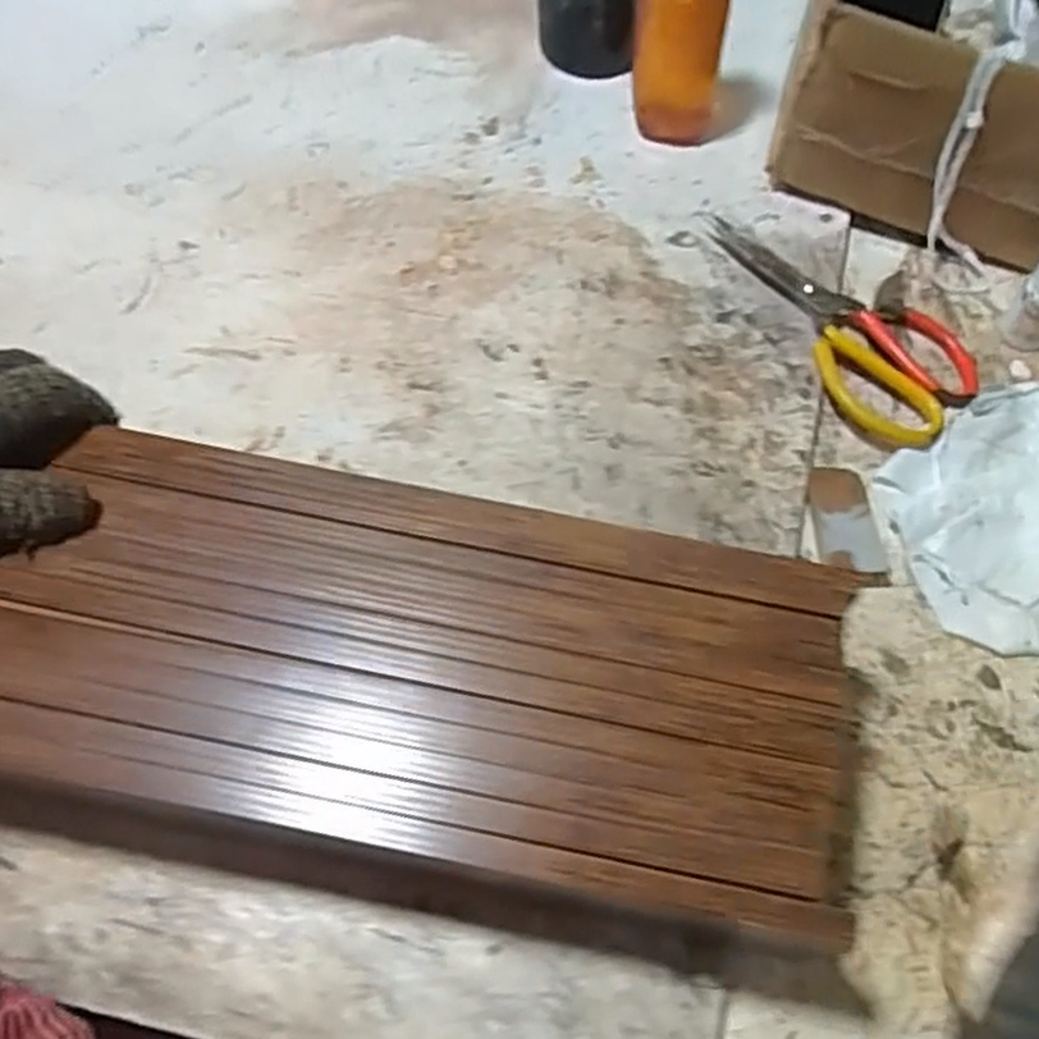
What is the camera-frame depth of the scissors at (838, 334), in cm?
55.1
